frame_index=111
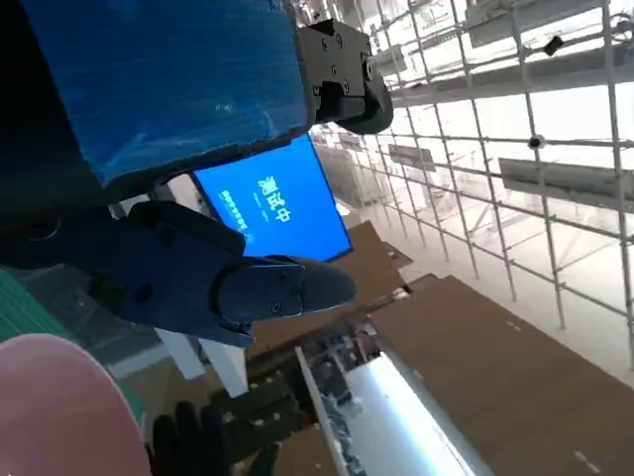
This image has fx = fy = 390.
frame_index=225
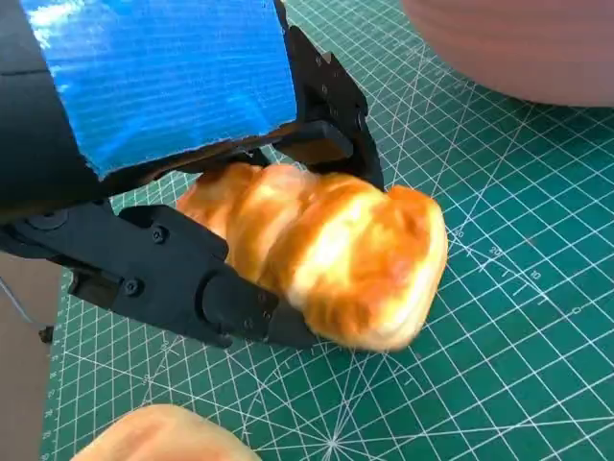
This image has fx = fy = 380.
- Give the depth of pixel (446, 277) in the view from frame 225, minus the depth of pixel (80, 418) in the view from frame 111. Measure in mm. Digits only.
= -185
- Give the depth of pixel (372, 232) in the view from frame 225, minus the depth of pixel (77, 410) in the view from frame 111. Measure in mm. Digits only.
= -221
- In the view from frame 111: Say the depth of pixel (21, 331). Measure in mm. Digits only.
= 411
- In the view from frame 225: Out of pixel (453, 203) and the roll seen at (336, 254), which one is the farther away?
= pixel (453, 203)
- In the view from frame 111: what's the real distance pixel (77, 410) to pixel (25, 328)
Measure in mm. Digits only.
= 152
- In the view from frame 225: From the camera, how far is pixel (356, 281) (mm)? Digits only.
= 109
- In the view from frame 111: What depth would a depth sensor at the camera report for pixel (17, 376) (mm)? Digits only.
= 290
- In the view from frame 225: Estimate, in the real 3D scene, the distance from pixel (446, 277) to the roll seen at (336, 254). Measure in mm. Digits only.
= 62
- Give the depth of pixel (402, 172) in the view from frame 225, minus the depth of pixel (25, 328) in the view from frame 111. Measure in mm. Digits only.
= -237
